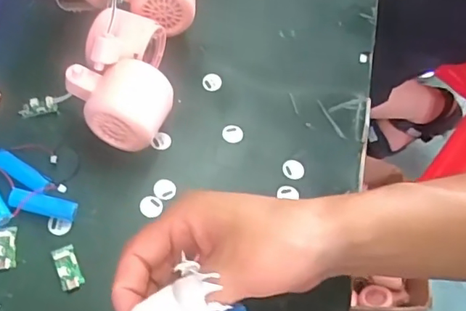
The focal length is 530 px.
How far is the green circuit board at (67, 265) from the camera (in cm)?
36.1
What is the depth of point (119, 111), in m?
0.39
